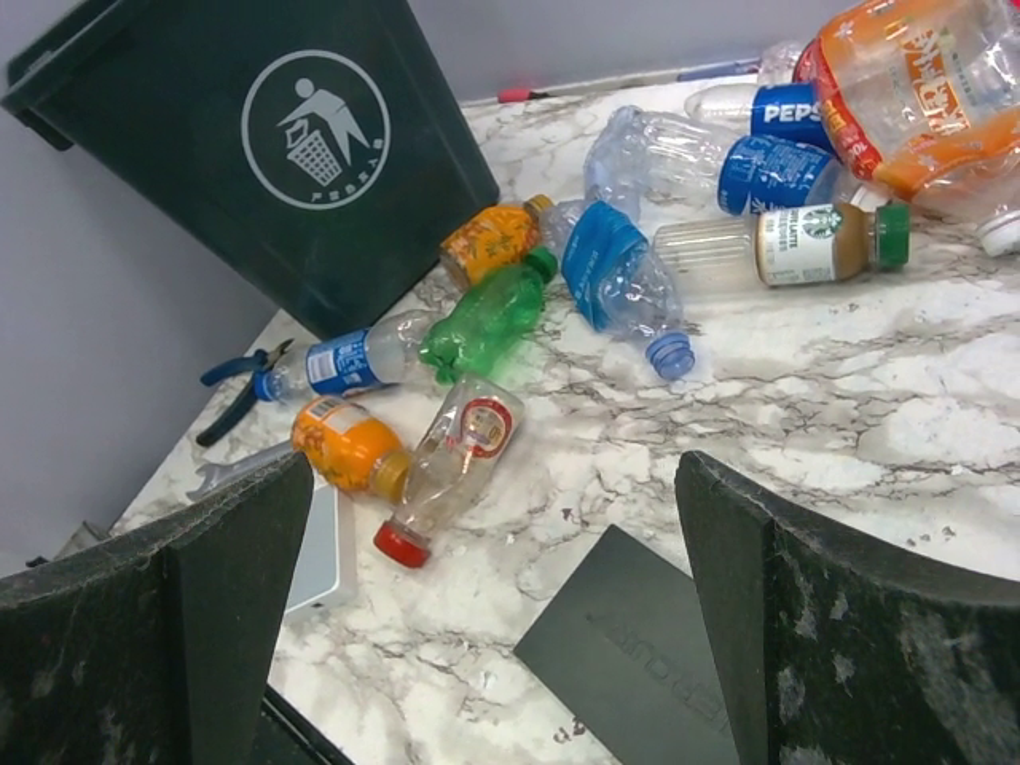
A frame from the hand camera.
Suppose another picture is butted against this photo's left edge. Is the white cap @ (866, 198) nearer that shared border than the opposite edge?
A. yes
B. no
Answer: B.
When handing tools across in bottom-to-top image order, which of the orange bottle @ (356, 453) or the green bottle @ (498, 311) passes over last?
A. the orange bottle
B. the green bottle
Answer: B.
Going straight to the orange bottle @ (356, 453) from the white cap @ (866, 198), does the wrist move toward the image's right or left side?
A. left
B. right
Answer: A.
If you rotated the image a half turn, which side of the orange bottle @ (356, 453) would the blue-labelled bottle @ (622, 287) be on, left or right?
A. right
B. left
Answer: B.
